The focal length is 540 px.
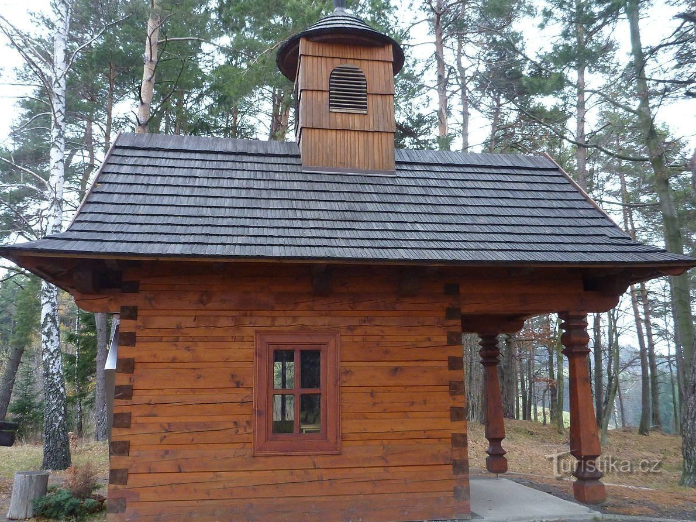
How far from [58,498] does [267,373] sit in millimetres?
2867

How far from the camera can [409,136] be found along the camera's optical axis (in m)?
15.4

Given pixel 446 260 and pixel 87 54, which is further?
pixel 87 54

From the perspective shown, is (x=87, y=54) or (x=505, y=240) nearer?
(x=505, y=240)

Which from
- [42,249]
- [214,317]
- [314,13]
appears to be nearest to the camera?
[42,249]

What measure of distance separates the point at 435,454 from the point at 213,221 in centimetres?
350

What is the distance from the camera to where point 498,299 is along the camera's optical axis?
6.28m

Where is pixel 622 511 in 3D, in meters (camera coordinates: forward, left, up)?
(6.18, -3.14, -2.87)

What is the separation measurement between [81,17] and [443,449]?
45.5 feet

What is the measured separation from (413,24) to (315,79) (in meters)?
8.07

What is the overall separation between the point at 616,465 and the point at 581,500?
5.95 m

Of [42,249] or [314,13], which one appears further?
[314,13]

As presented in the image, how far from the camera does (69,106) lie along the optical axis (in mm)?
14612

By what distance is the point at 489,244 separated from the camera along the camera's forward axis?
598 centimetres

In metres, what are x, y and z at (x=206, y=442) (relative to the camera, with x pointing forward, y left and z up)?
(5.48, 1.42, -1.83)

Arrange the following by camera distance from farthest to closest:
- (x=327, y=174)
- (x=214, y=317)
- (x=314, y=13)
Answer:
1. (x=314, y=13)
2. (x=327, y=174)
3. (x=214, y=317)

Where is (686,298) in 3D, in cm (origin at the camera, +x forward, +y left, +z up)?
(961, -609, -67)

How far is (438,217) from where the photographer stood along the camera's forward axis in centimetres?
654

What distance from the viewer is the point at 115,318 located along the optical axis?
10.9 m

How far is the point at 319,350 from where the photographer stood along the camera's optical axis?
5870 mm

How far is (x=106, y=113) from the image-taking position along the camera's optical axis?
15.7 m

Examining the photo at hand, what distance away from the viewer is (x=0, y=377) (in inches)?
972

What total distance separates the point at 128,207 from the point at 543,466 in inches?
387
